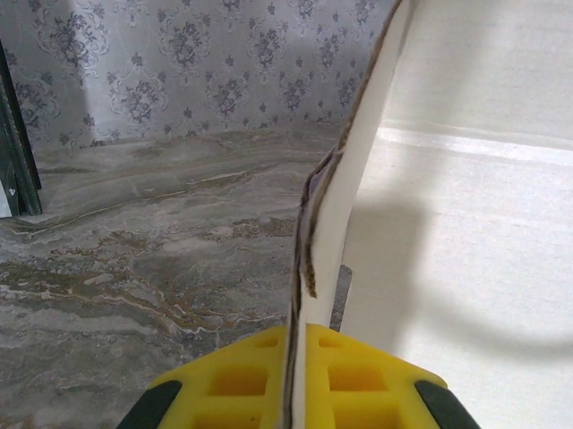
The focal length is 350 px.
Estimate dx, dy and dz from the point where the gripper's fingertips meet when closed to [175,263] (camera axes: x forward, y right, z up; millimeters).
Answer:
(149, -81, 2)

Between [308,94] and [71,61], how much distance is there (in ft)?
1.073

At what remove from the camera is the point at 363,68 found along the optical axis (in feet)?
1.985

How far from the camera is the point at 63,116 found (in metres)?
0.374

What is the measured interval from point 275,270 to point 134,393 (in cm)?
11.6

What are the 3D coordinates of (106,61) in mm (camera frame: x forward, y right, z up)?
(372, -197, 165)

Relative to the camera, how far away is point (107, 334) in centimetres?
18.8

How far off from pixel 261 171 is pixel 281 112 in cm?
20.2

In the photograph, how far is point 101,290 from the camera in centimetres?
21.3

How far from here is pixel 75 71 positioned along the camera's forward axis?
360mm

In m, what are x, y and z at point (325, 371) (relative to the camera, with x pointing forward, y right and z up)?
(0.068, 0.007, -0.031)

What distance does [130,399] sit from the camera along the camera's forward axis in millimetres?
162

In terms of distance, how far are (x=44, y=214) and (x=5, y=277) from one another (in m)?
0.069

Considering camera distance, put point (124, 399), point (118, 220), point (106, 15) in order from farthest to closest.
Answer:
point (106, 15) > point (118, 220) > point (124, 399)

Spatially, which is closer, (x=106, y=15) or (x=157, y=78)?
(x=106, y=15)

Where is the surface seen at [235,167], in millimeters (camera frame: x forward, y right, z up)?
(378, -59, 51)

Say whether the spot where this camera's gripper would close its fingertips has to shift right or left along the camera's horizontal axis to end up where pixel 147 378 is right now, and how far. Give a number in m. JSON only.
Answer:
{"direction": "left", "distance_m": 0.072}

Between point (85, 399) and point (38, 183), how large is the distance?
20.2 centimetres

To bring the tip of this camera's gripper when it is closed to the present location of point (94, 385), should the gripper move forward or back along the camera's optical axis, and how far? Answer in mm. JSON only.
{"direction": "forward", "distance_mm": 72}

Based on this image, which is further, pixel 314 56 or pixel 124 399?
pixel 314 56

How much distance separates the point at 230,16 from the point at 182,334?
1.273ft

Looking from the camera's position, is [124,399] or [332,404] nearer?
[332,404]

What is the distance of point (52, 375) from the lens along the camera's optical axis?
16.6 cm

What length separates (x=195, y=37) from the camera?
16.31 inches

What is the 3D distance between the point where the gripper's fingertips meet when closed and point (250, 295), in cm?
13.8

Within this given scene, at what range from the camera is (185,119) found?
45.8 cm

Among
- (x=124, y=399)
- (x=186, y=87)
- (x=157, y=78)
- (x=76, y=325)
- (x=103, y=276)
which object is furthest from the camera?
(x=186, y=87)
